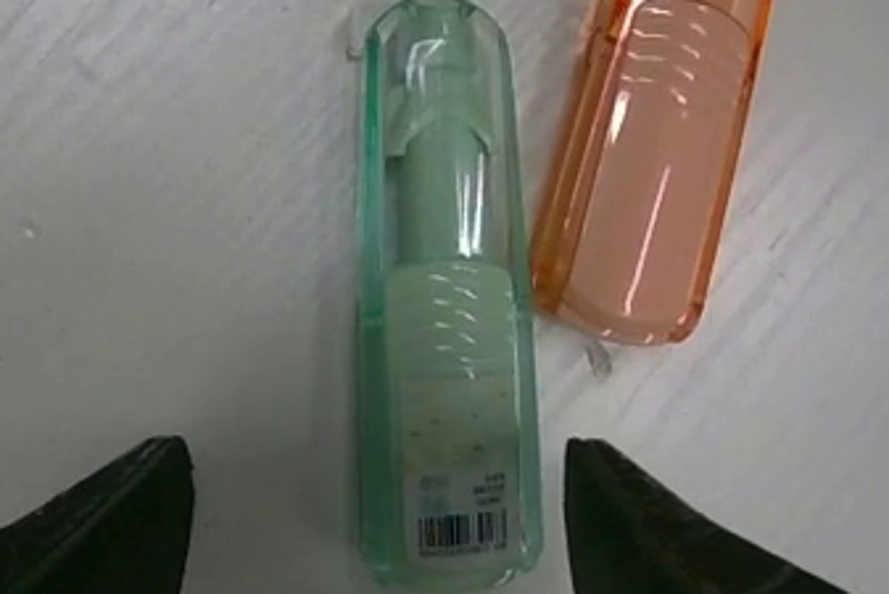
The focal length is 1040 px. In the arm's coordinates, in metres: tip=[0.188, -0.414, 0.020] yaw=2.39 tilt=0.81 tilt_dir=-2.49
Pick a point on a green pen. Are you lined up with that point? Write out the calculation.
Green pen: pixel (447, 392)
Spot straight below the gripper: (370, 460)
Offset right in the image ≈ 0.010 m
Offset up in the image ≈ 0.010 m
Image right, in the arm's axes = (cos(yaw), sin(yaw)) = (cos(2.39), sin(2.39)) = (-0.731, 0.683)
Image up, in the arm's axes = (-sin(yaw), cos(yaw)) = (-0.683, -0.731)
Move = offset right × image right + offset up × image up = 0.010 × (-0.731, 0.683) + 0.010 × (-0.683, -0.731) = (-0.014, 0.000) m
New position = tip + move = (0.188, -0.414) + (-0.014, 0.000) = (0.174, -0.414) m
Distance to move = √((-0.014)² + 0.000²) = 0.014 m
Lined up (within 0.02 m)? 0.014 < 0.02, so yes
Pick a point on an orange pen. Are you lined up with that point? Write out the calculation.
Orange pen: pixel (647, 154)
Spot straight below the gripper: (370, 460)
Offset right in the image ≈ 0.039 m
Offset up in the image ≈ 0.043 m
Image right, in the arm's axes = (cos(yaw), sin(yaw)) = (cos(2.39), sin(2.39)) = (-0.731, 0.683)
Image up, in the arm's axes = (-sin(yaw), cos(yaw)) = (-0.683, -0.731)
Move = offset right × image right + offset up × image up = 0.039 × (-0.731, 0.683) + 0.043 × (-0.683, -0.731) = (-0.058, -0.005) m
New position = tip + move = (0.188, -0.414) + (-0.058, -0.005) = (0.130, -0.419) m
Distance to move = √((-0.058)² + (-0.005)²) = 0.058 m
Lined up (within 0.02 m)? 0.058 ≥ 0.02, so no
